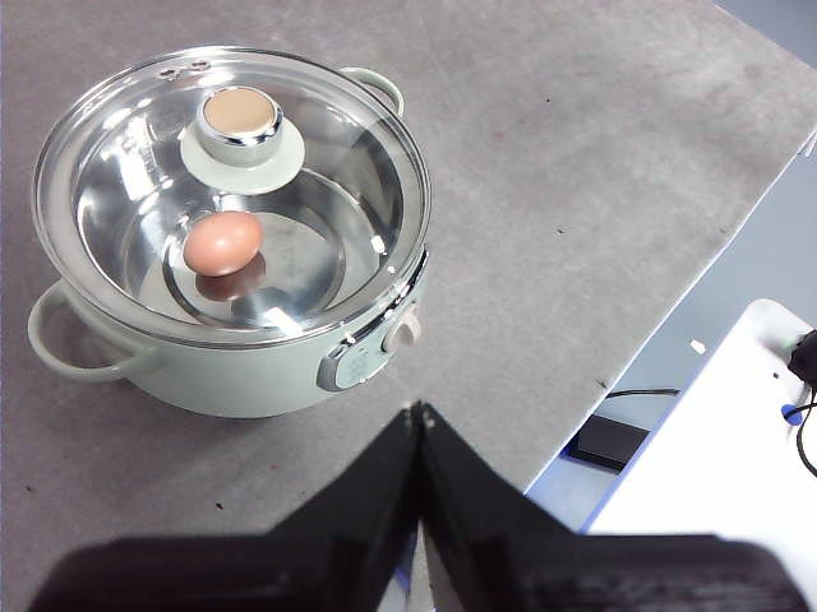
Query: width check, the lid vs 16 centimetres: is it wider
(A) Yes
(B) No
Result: (A)
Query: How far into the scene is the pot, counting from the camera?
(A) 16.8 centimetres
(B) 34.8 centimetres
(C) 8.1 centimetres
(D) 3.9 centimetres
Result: (B)
